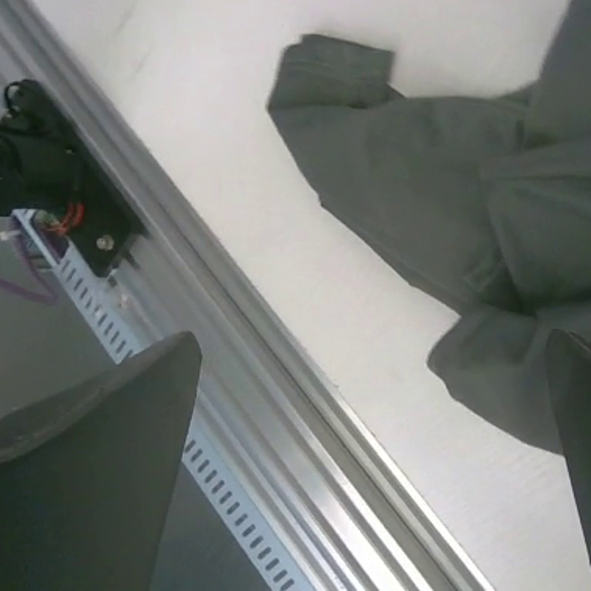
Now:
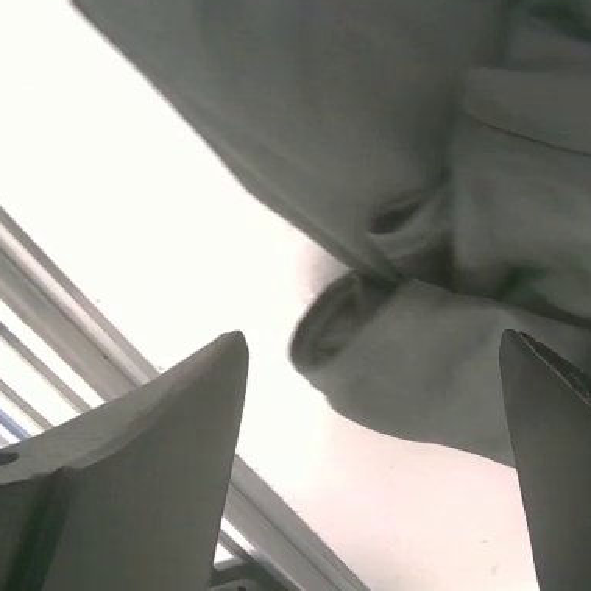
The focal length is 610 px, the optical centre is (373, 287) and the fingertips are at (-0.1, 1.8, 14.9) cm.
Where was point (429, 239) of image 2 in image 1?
[497, 273]
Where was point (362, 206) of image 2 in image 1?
[459, 263]
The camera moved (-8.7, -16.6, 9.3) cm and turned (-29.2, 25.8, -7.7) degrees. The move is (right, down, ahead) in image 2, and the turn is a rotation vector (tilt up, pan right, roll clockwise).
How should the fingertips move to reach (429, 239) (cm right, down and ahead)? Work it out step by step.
Match in image 1: (497, 273)
Lens distortion: small
With the camera's turn undone = (497, 273) rotated by (29.2, -25.8, 7.7) degrees = (234, -79)
Shift in y = -79 - 239 = -318 px
Pixels from centre = -79 - 287 = -366 px
Depth = (focal length × move down - pixels from centre × move ahead) / shift = (610 × (-16.6) - (-366) × 9.3) / (-318) = (-10126 - (-3403.8)) / (-318) = -6722.2 / (-318) = 21.1 cm
Right of the camera = (x - centre x) × depth / focal length = (429 - 373) × 21.1 / 610 = 1.9 cm
Down from the camera = (y - centre y) × depth / focal length = (239 - 287) × 21.1 / 610 = -1.7 cm
From the fingertips = (right, down, depth) - fingertips = (1.9, -1.7, 21.1) - (-0.1, 1.8, 14.9) = (2.0, -3.5, 6.2) cm
Between the fingers? no
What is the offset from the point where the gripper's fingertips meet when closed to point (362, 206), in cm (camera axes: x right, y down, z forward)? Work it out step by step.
Match in image 1: (459, 263)
Lens distortion: small
With the camera's turn undone = (459, 263) rotated by (29.2, -25.8, 7.7) degrees = (190, -106)
Shift in y = -106 - 206 = -312 px
Pixels from centre = -106 - 287 = -393 px
Depth = (focal length × move down - pixels from centre × move ahead) / shift = (610 × (-16.6) - (-393) × 9.3) / (-312) = (-10126 - (-3654.9)) / (-312) = -6471.1 / (-312) = 20.7 cm
Right of the camera = (x - centre x) × depth / focal length = (362 - 373) × 20.7 / 610 = -0.4 cm
Down from the camera = (y - centre y) × depth / focal length = (206 - 287) × 20.7 / 610 = -2.7 cm
From the fingertips = (right, down, depth) - fingertips = (-0.4, -2.7, 20.7) - (-0.1, 1.8, 14.9) = (-0.3, -4.5, 5.8) cm
Between the fingers? no
